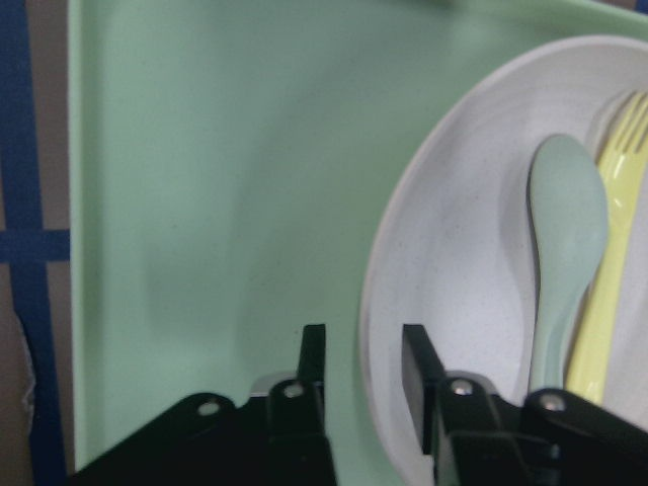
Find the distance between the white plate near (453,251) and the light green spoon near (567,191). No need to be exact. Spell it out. Fifty millimetres.
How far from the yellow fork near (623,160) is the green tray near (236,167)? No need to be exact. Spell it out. One hundred sixty-one millimetres.
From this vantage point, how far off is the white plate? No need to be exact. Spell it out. One hundred ninety millimetres.
